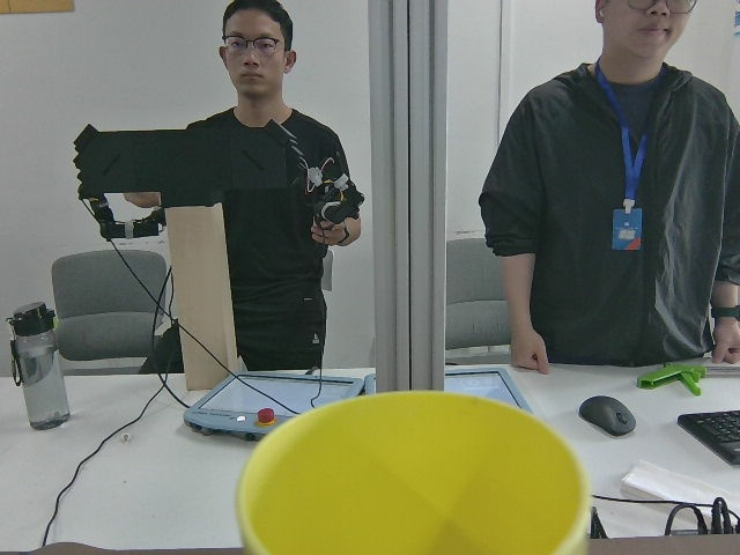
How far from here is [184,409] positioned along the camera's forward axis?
3.529ft

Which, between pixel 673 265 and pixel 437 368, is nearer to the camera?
pixel 437 368

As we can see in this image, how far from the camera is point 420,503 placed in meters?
0.155

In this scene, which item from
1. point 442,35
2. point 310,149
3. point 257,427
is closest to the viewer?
point 442,35

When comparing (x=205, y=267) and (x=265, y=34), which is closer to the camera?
(x=205, y=267)

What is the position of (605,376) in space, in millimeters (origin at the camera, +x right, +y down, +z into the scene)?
(506, 207, 1160)

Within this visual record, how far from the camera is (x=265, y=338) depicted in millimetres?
1459

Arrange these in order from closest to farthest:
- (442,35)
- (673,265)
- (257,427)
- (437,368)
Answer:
(442,35)
(437,368)
(257,427)
(673,265)

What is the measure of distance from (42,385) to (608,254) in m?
1.160

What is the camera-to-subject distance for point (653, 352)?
116.0 centimetres

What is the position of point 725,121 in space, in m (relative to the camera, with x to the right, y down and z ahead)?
(0.760, -0.340, 1.146)

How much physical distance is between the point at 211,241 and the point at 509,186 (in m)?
0.657

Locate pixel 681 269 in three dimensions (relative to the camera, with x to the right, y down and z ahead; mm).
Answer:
(662, -23, 1143)

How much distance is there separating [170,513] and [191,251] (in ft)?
1.722

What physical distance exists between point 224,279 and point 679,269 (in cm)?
97.3

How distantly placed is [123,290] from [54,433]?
48.50 inches

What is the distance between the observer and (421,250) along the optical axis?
0.450 meters

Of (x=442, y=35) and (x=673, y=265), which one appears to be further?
(x=673, y=265)

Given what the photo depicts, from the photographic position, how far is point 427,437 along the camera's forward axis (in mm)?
153

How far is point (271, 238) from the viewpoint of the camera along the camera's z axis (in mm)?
1491

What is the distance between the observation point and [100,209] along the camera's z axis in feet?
4.070

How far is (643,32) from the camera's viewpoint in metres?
1.052

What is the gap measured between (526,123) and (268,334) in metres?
0.841
